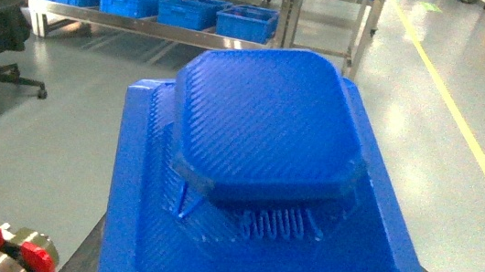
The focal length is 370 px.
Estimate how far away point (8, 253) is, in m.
0.409
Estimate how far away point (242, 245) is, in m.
0.061
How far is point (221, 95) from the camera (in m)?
0.070
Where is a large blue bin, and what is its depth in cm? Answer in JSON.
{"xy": [253, 213], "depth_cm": 6.2}
